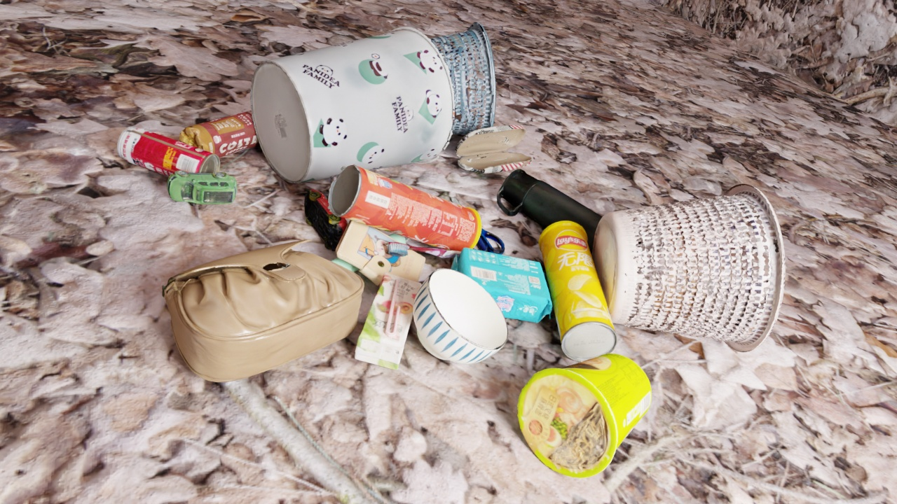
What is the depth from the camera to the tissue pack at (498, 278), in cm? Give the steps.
Edges: (451, 268), (548, 288)
Real size across the view ≈ 13.2 cm
Size in the image = √((548 − 451)² + (288 − 268)²) = 99 px
Focal length ≈ 640 px
Depth = focal length × real size ÷ size in the image = 640 × 13.2 ÷ 99 = 85.3 cm
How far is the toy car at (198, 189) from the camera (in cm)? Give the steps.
Edges: (167, 186), (236, 189)
Real size across the view ≈ 9.6 cm
Size in the image = √((236 − 167)² + (189 − 186)²) = 69 px
Depth = focal length × real size ÷ size in the image = 640 × 9.6 ÷ 69 = 89.0 cm
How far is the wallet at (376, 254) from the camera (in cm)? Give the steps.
Edges: (338, 243), (421, 272)
Real size across the view ≈ 11.5 cm
Size in the image = √((421 − 338)² + (272 − 243)²) = 88 px
Depth = focal length × real size ÷ size in the image = 640 × 11.5 ÷ 88 = 83.6 cm
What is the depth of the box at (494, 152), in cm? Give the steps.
Edges: (461, 167), (531, 157)
Real size across the view ≈ 13.1 cm
Size in the image = √((531 − 461)² + (167 − 157)²) = 71 px
Depth = focal length × real size ÷ size in the image = 640 × 13.1 ÷ 71 = 118.1 cm
